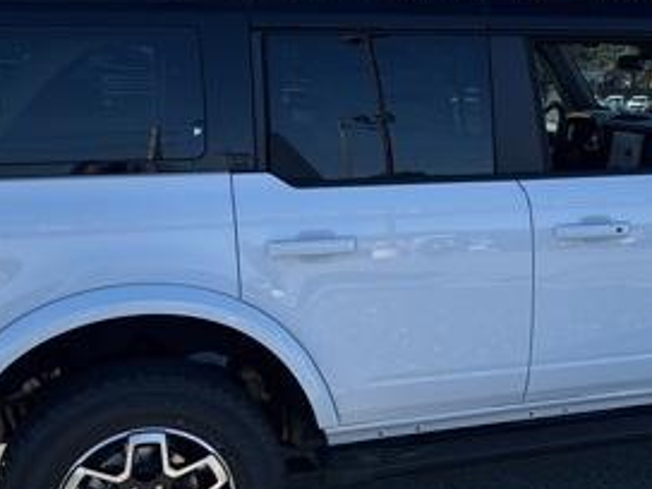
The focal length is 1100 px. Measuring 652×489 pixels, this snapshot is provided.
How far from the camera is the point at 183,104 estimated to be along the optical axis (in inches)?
132

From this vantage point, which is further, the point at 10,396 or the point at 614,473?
the point at 614,473

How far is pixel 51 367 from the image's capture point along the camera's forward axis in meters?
3.50

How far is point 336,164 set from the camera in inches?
135

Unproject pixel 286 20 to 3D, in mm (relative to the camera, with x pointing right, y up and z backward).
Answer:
(-118, 696, -3444)

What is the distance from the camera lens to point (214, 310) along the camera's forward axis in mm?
3283

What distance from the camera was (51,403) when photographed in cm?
326

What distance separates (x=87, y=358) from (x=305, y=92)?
1062 millimetres

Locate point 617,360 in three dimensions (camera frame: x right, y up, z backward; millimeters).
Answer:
(1002, -400, -3685)

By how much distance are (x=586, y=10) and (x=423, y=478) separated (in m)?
1.97

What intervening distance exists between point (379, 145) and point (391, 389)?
2.57ft

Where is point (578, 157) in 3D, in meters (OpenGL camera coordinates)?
(0.95, 0.33, -4.03)

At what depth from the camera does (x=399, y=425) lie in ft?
11.8

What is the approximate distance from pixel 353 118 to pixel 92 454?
127 centimetres

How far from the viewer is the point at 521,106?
142 inches

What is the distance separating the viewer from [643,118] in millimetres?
4138

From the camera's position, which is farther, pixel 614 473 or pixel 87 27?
pixel 614 473

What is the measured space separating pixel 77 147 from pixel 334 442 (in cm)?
123

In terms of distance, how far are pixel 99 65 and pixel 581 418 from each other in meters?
1.96

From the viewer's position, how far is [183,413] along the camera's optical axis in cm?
328

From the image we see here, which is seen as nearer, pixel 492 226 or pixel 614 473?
pixel 492 226
